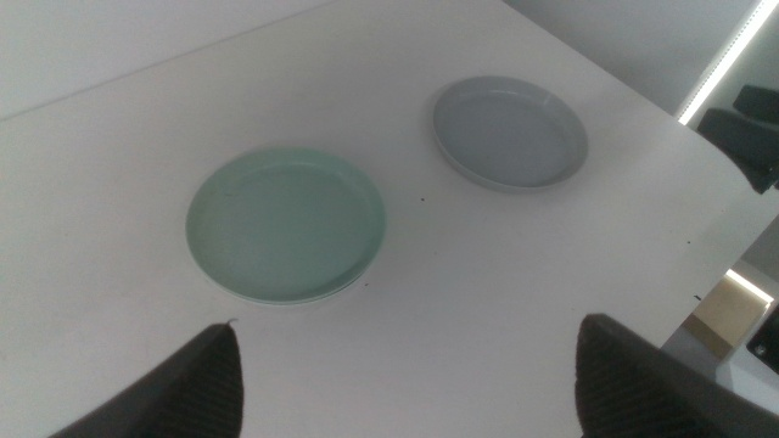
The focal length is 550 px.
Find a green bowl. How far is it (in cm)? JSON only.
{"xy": [286, 222], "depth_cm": 54.1}
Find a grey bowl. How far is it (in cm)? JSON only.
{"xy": [511, 130], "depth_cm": 65.7}
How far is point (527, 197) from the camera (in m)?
0.601
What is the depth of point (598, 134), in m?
0.674
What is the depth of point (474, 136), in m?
0.644
